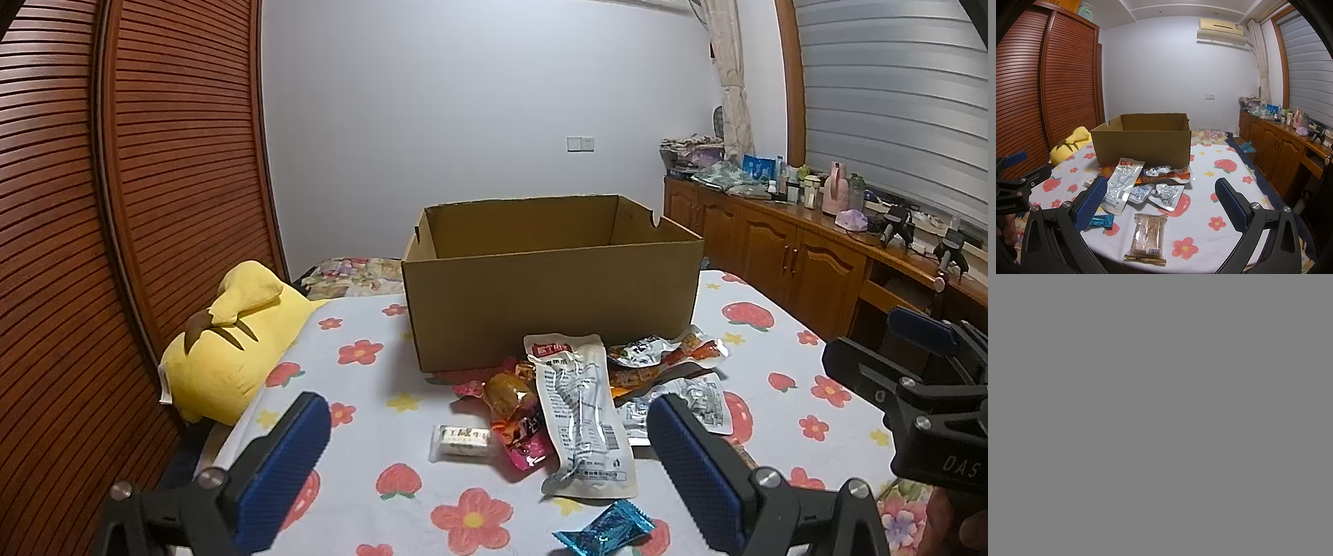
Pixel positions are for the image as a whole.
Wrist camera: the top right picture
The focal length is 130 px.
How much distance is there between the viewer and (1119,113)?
237.5 centimetres

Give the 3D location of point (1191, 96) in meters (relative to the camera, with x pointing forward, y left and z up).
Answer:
(2.077, -0.529, 0.737)

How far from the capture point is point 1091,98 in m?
1.202

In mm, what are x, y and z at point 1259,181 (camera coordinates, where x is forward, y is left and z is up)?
(648, -658, -280)

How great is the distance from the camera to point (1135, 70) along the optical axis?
6.697 ft

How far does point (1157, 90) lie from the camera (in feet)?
6.961

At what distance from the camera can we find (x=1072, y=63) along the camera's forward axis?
2.665 ft

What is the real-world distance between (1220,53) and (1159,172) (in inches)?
92.41

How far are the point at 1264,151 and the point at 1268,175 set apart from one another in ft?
0.998

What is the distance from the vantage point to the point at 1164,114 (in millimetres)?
556

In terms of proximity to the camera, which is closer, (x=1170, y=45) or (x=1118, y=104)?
(x=1170, y=45)

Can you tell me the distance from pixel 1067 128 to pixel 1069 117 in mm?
100

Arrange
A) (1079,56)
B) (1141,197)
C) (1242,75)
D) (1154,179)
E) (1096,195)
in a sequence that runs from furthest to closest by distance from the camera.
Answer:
1. (1242,75)
2. (1079,56)
3. (1154,179)
4. (1141,197)
5. (1096,195)

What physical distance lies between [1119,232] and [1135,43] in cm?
256.8

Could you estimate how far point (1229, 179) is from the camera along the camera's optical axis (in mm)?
313

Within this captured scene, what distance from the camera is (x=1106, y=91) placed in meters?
2.254

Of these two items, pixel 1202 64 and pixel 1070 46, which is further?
pixel 1202 64

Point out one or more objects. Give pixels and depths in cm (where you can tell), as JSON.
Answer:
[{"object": "orange-trimmed packet", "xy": [1164, 176], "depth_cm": 32.1}, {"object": "open cardboard box", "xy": [1143, 145], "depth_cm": 35.7}, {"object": "clear-wrapped brown cake bar", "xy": [1148, 236]}, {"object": "flower-print tablecloth", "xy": [1206, 210], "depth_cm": 23.2}]
